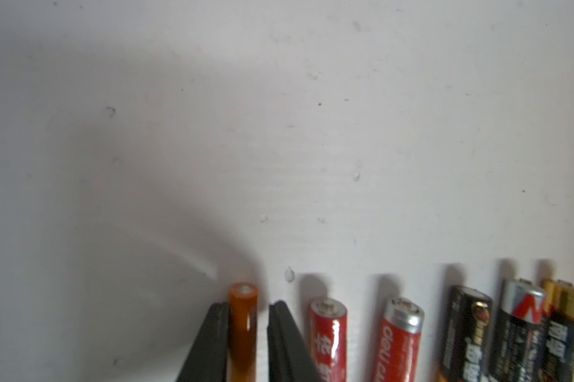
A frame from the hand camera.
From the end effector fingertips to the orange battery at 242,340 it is 9 millimetres.
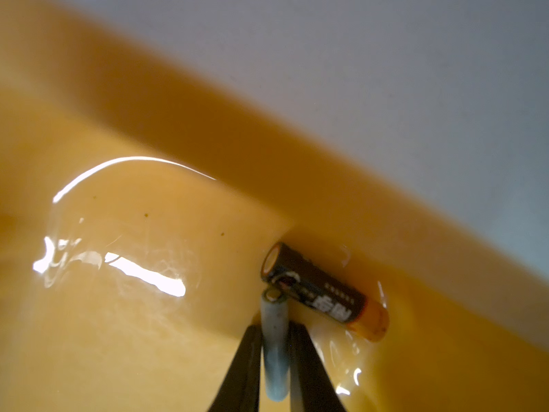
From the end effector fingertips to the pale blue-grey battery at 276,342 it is 11 millimetres.
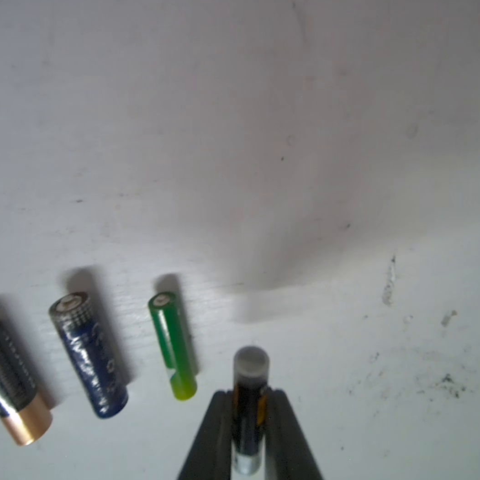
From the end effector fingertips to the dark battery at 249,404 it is 12 millimetres.
